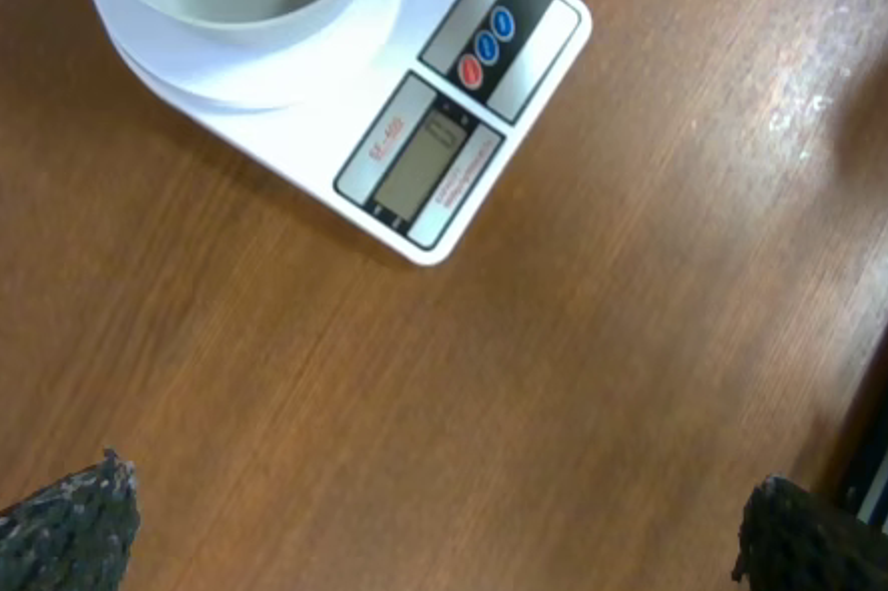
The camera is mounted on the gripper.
Distance from the jaw tips to the grey display located at <433, 143> along the approach axis?
9.2 in.
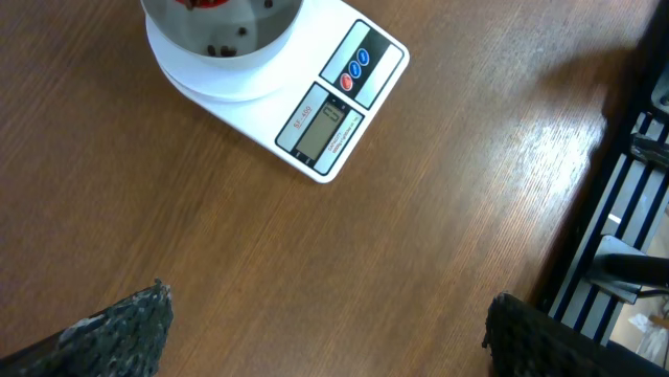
Distance from the jaw tips to the display located at <326, 117> along the approach axis?
9.2 in.
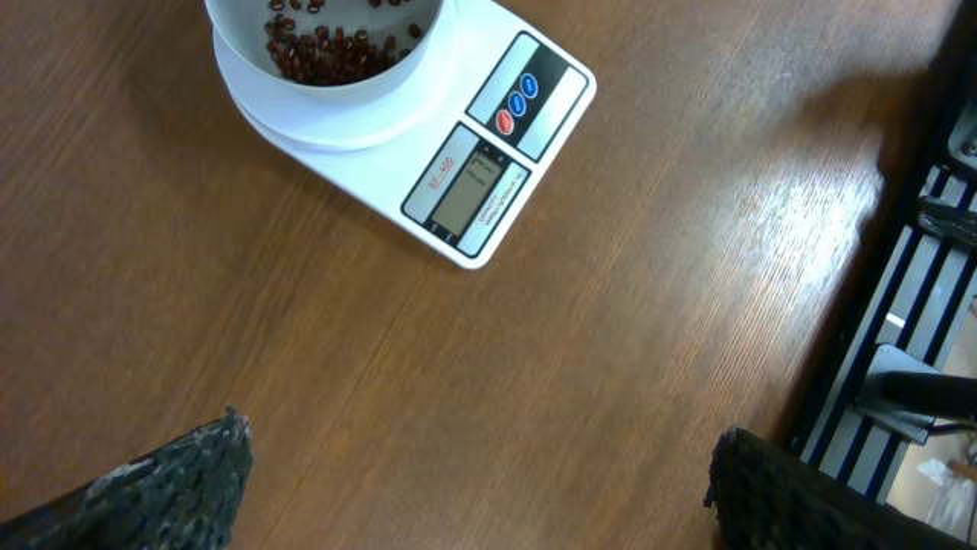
Distance from the jaw tips to the scale located at <489, 153> along the approach axis?
9.5 in.
